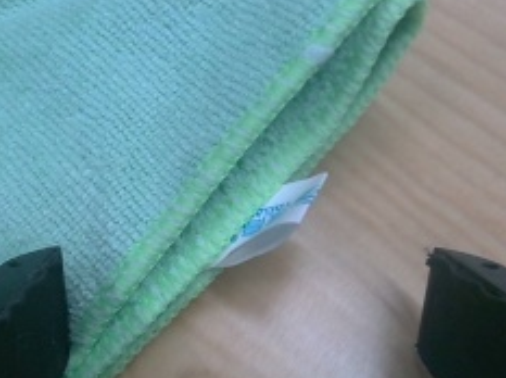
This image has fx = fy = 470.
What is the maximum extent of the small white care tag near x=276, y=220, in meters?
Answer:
Roughly 0.025m
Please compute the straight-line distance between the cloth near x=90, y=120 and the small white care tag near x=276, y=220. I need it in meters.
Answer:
Roughly 0.045m
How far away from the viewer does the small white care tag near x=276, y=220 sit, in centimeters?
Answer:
Roughly 8.8cm
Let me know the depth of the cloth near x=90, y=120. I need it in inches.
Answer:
Roughly 3.9in
